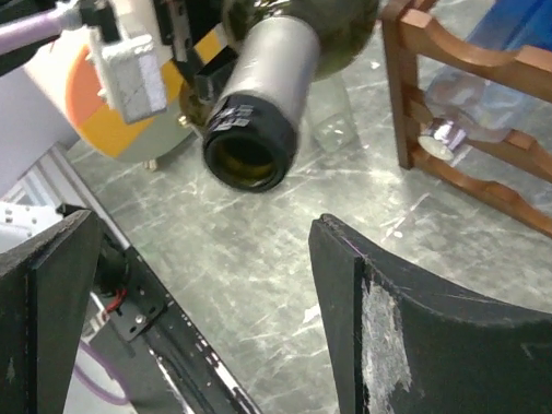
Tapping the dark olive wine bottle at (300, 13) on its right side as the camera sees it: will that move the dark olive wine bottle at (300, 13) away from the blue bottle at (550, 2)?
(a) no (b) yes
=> (b)
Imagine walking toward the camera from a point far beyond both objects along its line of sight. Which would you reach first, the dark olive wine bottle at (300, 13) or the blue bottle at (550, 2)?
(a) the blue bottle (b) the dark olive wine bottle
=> (a)
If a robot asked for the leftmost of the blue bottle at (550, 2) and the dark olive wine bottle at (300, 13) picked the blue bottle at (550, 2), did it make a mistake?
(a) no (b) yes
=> (b)
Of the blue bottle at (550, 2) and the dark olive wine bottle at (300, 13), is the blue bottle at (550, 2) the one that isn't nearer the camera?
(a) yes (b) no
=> (a)
